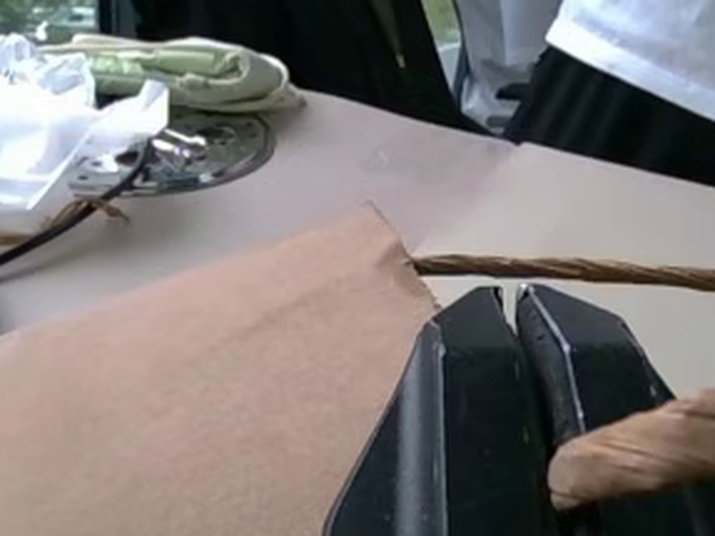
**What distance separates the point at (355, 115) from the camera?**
approximately 29.6 inches

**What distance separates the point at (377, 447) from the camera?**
approximately 2.8 inches

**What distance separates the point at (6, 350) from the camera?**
approximately 6.9 inches

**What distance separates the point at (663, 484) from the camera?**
approximately 2.4 inches

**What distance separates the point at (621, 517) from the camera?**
approximately 2.3 inches

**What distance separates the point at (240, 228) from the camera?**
approximately 21.7 inches

